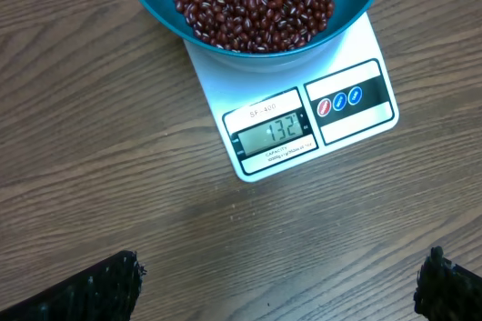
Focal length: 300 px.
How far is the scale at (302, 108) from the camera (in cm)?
25.4
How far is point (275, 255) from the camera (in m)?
0.271
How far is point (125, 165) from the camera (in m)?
0.261
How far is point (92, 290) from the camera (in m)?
0.072
